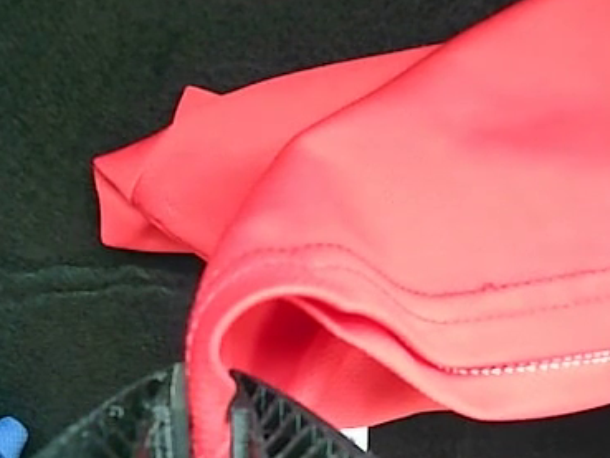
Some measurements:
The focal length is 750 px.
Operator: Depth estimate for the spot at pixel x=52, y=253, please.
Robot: 238mm.
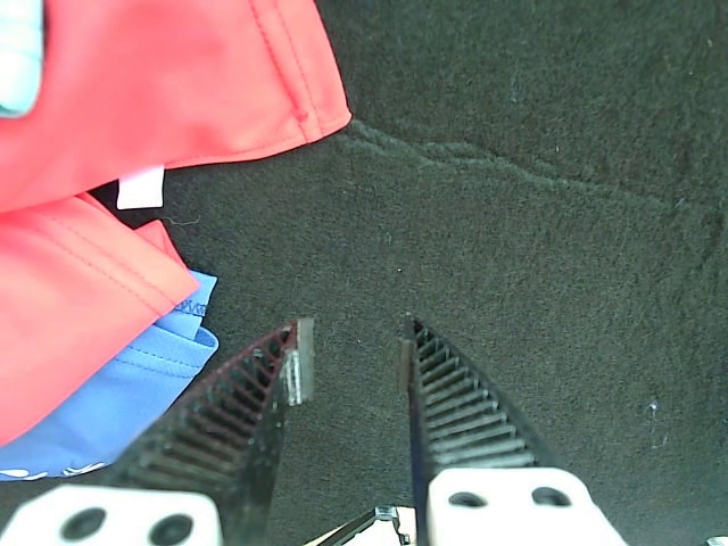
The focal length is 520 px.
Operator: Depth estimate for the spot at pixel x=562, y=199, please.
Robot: 223mm.
